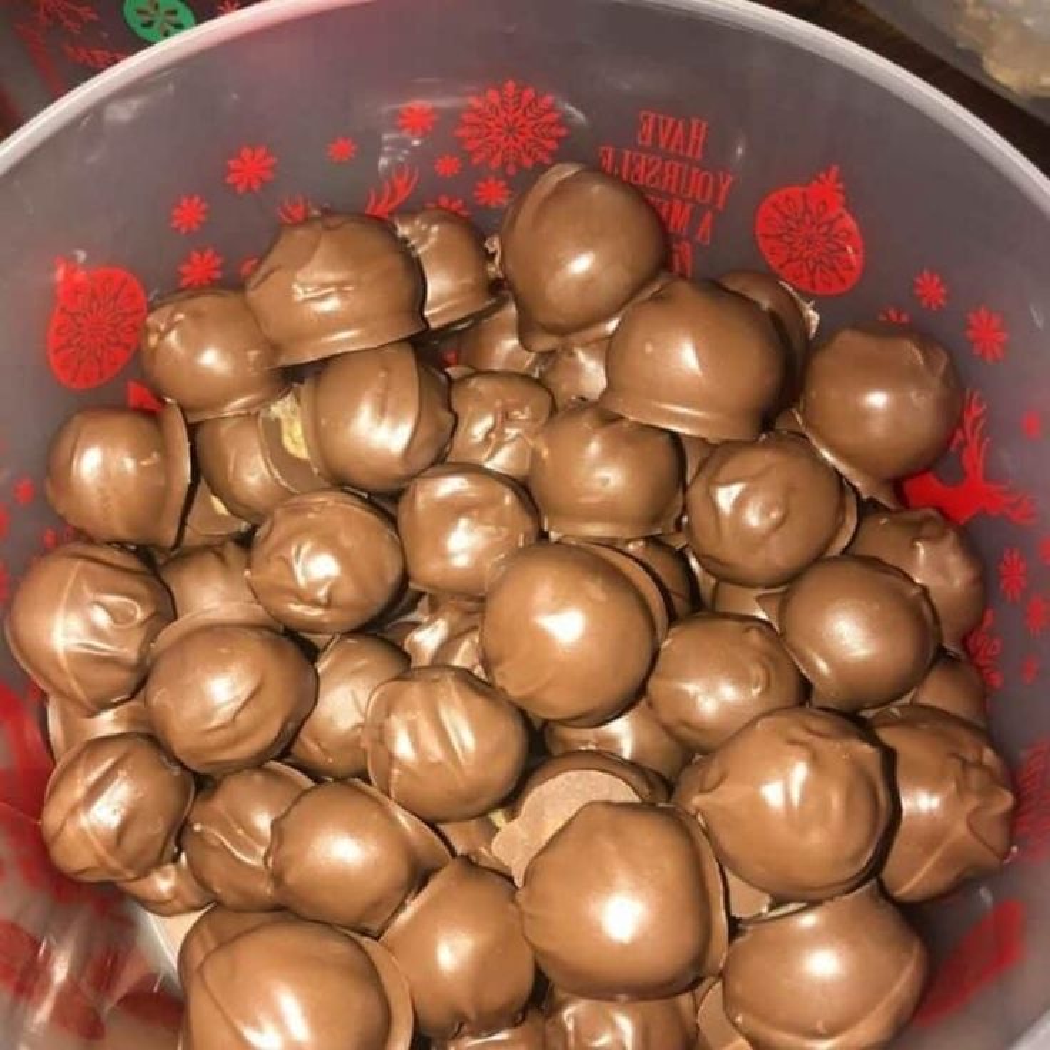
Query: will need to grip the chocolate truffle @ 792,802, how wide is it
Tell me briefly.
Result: Just about 3.1 cm.
